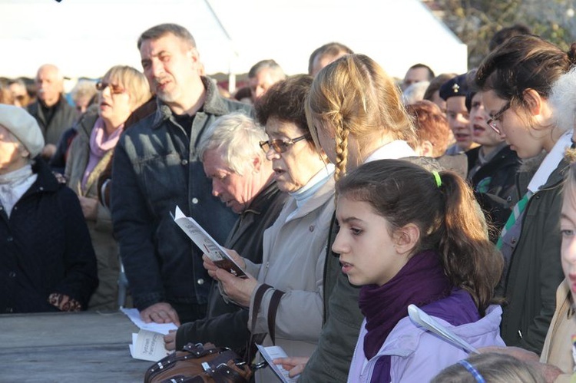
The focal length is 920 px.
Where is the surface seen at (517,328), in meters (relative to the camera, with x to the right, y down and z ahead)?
(0.73, 0.44, 2.91)

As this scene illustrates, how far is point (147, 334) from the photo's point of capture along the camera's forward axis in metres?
4.01

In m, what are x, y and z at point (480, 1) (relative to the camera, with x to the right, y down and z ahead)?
(5.26, -5.19, 25.08)

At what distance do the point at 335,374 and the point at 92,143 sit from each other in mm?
4532

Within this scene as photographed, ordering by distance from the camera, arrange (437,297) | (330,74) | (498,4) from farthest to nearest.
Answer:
(498,4) → (330,74) → (437,297)

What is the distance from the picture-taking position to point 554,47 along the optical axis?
10.7ft

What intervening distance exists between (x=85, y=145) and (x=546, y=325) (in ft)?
16.7

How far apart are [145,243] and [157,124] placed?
0.65 metres

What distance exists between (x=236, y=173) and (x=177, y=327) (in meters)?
0.81

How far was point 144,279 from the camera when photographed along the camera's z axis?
15.6 feet

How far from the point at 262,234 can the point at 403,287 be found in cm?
145

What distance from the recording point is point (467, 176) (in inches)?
195

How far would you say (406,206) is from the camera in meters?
2.51

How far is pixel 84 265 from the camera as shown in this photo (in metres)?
5.42

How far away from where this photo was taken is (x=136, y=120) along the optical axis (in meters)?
5.76

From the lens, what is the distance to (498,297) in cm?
267

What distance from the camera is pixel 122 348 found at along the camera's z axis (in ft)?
13.1

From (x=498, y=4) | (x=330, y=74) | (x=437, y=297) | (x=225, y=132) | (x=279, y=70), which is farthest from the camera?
(x=498, y=4)

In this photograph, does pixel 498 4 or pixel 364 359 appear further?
pixel 498 4

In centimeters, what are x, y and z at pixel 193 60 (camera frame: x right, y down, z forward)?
(-53, -74, 516)

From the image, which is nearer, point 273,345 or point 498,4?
point 273,345

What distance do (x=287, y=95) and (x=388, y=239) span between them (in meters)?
1.08

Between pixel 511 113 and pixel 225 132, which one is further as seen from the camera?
pixel 225 132
